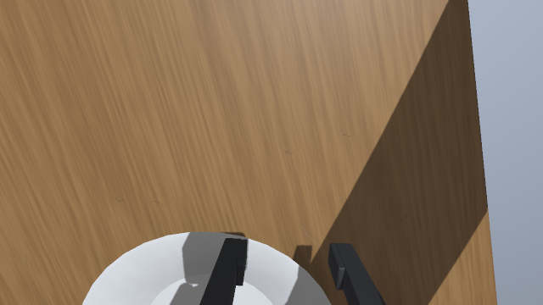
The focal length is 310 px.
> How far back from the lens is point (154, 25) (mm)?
158 millimetres
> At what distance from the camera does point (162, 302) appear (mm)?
190 millimetres
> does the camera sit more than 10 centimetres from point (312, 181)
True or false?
true
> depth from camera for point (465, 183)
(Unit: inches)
7.0 inches
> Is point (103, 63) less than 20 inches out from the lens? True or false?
true
